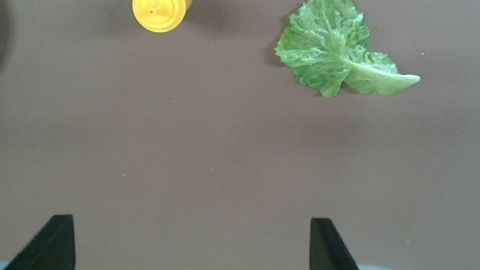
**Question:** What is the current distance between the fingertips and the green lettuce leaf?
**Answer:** 36.7 centimetres.

